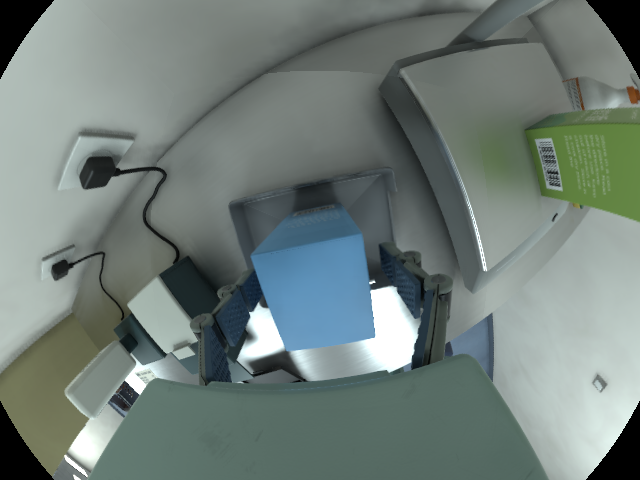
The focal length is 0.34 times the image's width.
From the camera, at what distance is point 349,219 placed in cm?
15.9

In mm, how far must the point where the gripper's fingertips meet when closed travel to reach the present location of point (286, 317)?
45

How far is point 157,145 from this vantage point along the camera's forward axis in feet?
0.743

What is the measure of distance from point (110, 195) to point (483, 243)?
514mm

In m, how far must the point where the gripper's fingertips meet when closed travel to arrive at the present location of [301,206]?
0.132

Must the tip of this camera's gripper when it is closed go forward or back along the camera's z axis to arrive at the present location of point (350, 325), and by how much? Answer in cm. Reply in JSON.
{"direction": "back", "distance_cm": 3.1}

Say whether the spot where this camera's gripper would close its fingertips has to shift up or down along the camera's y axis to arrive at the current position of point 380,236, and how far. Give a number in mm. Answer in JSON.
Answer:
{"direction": "up", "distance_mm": 33}

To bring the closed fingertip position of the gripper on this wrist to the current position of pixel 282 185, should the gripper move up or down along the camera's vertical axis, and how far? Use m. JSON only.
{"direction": "up", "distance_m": 0.099}

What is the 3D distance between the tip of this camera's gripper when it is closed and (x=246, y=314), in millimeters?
63

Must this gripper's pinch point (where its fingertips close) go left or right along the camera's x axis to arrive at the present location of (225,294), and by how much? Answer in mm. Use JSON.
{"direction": "left", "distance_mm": 66}

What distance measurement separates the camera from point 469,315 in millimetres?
329

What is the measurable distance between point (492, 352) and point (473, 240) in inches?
90.52

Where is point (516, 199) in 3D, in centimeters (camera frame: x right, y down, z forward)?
(21.8, -4.5, 16.6)

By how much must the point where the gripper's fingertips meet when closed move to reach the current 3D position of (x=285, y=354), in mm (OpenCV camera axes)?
(-62, 181, 185)

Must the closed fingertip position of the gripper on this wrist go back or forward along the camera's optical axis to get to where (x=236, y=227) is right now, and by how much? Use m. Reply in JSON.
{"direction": "forward", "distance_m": 0.083}

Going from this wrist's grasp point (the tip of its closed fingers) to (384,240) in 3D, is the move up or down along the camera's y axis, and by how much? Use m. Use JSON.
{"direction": "up", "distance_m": 0.028}

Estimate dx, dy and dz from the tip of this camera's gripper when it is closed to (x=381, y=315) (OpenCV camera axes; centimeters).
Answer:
(10.1, 9.4, 15.8)

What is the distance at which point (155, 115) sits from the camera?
0.555 ft

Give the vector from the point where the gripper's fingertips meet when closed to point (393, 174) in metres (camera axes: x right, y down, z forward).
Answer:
(0.084, -0.103, 0.060)

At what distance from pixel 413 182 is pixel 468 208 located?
106 millimetres
